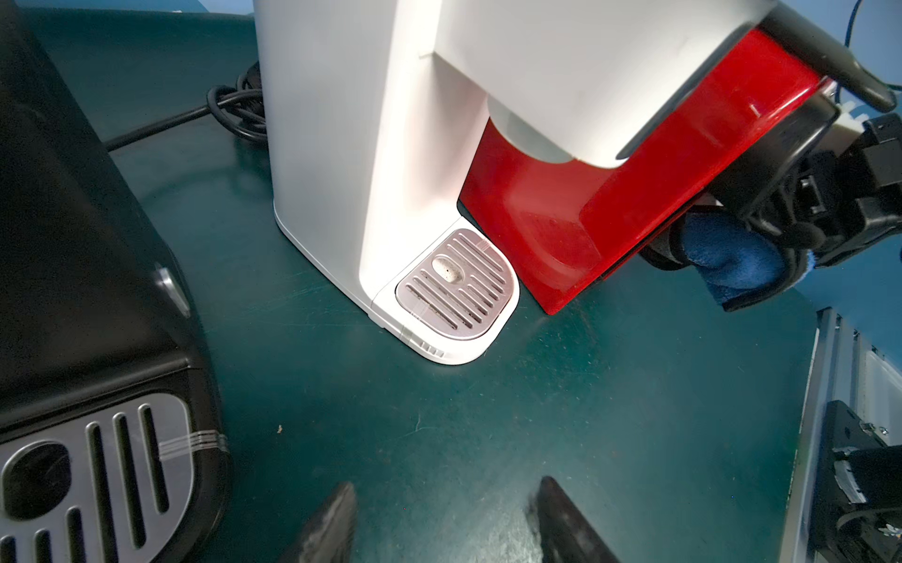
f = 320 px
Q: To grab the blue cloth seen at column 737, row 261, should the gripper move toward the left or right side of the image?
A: Right
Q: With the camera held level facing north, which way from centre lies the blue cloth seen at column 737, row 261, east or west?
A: East
